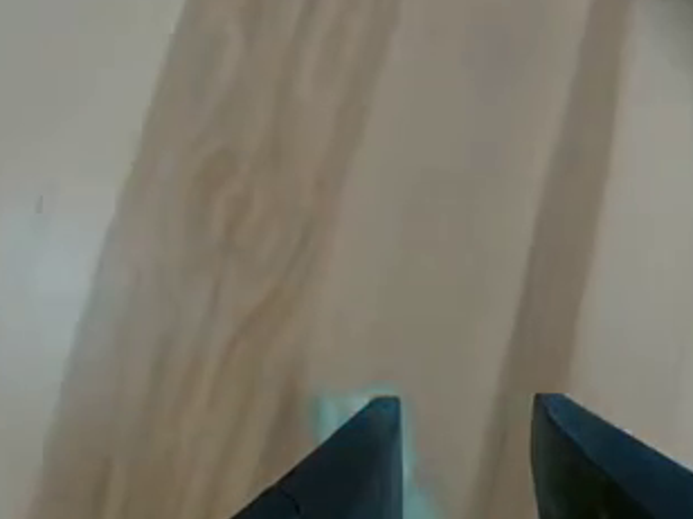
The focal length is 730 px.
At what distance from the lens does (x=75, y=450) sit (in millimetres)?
153

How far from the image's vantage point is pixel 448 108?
0.171 meters

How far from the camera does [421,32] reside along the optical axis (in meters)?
0.174

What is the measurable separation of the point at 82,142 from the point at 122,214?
1.8 cm

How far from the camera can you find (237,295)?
16.1 cm

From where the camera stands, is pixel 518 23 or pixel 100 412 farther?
pixel 518 23

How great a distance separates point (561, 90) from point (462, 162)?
0.031 m

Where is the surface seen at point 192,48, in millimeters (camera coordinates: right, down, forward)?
(-34, -47, 168)

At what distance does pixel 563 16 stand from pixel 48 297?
0.443ft

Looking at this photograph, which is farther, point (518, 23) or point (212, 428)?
point (518, 23)

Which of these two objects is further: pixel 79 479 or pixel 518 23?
pixel 518 23

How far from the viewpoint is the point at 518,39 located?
175 millimetres

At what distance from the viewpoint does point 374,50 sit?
0.172 metres

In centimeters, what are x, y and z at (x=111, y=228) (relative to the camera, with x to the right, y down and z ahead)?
(-5.0, -0.6, 16.1)

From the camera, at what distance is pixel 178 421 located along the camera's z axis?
156 millimetres

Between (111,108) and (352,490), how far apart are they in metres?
0.119

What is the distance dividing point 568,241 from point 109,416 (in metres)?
0.109

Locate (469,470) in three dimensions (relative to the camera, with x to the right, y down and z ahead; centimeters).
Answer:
(2.7, 4.7, 15.9)

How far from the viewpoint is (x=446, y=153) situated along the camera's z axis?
0.170 metres

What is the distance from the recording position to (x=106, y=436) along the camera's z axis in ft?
0.505

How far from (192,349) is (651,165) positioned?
116 millimetres
